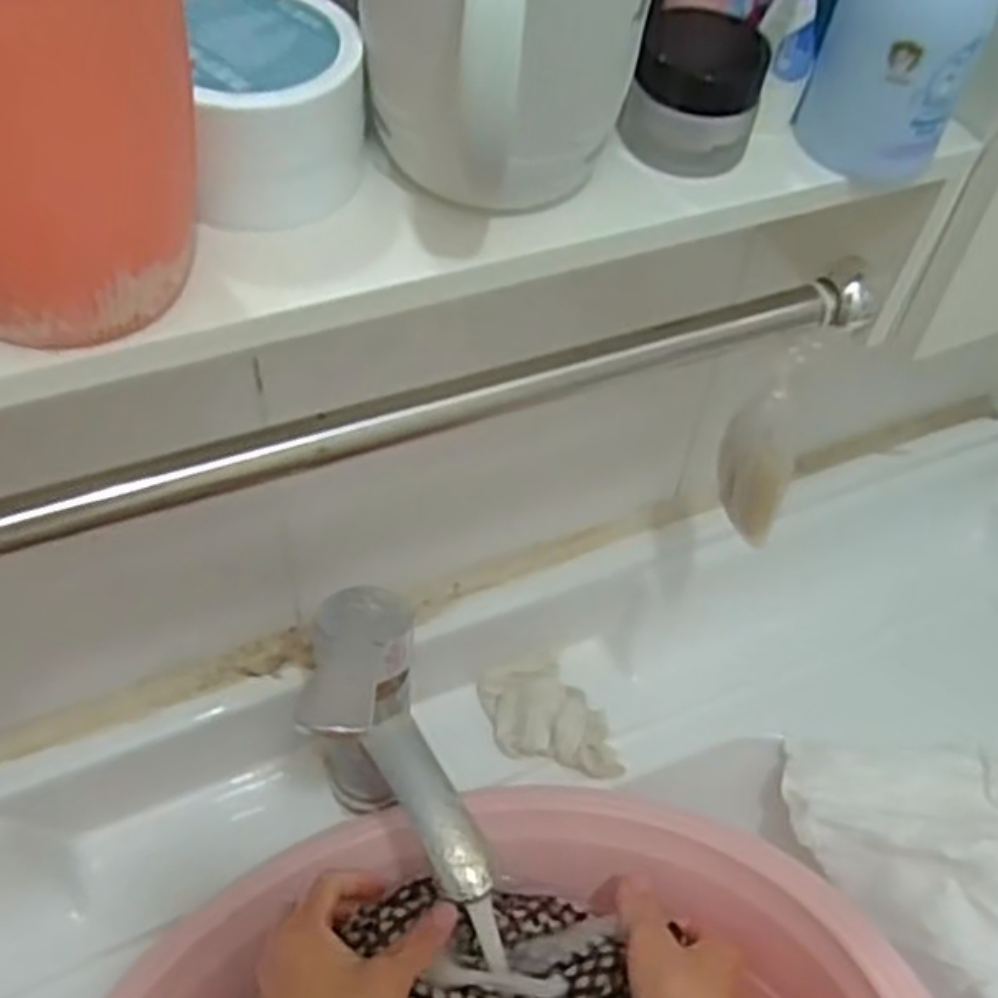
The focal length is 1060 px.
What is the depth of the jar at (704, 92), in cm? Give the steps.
Opposite edges: (719, 13), (670, 174)
True size ≈ 5.7 cm
Size in pixels = √((719 - 670)² + (174 - 13)²) = 168 px
Depth = focal length × true size / size in pixels = 1060 × 5.7 / 168 = 36.0 cm
